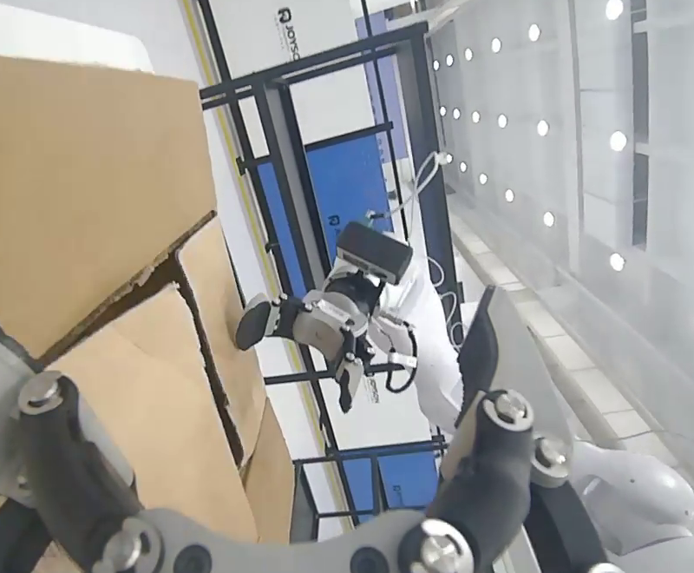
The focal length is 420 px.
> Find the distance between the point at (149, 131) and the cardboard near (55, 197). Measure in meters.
0.11 metres.
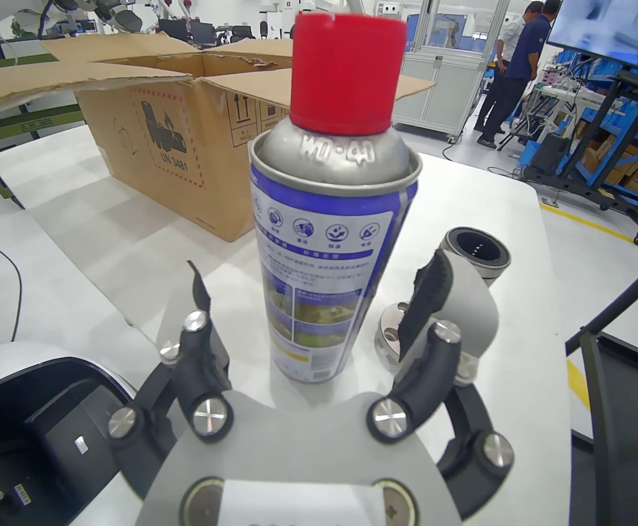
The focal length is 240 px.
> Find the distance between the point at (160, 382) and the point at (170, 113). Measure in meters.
0.23 metres.
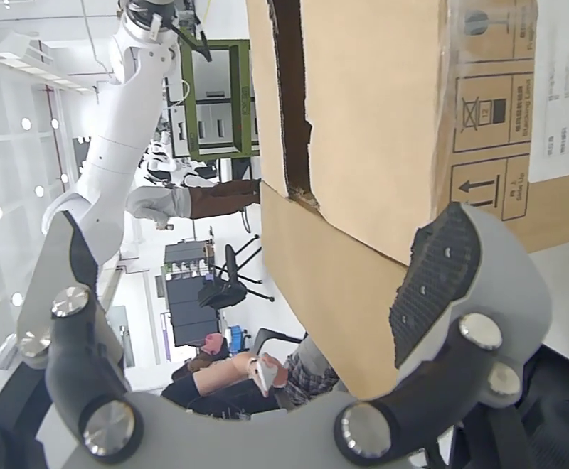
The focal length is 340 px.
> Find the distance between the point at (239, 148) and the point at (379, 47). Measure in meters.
1.94 metres.
